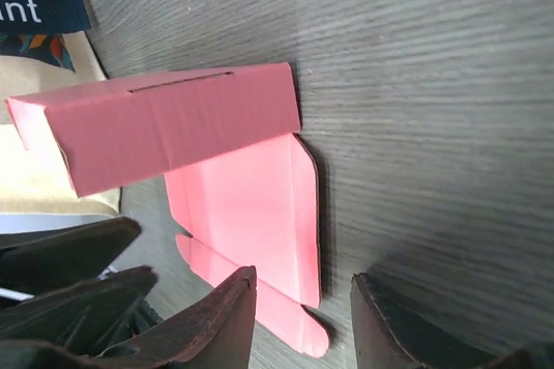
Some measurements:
Input: Would the gripper have to move left or right to meet the paper box seen at x=116, y=132? Answer in a sentence.
Output: With respect to the fingers, the paper box seen at x=116, y=132 is located on the left.
Input: Identify whether the dark blue strip seen at x=35, y=9 is left or right of the gripper in the image. Answer in a sentence.
Output: The dark blue strip seen at x=35, y=9 is positioned to the gripper's left.
Input: Give the along-axis distance from the fingertip plane to the paper box seen at x=116, y=132. Answer in a sentence.
Output: The along-axis distance from the fingertips to the paper box seen at x=116, y=132 works out to 0.5 in.
Input: How far ahead, along the approach direction, is the dark blue strip seen at x=35, y=9 from the gripper fingers? Answer in a sentence.
Output: Along the gripper's pointing direction, the dark blue strip seen at x=35, y=9 lies ahead of the fingertips by 9.2 in.
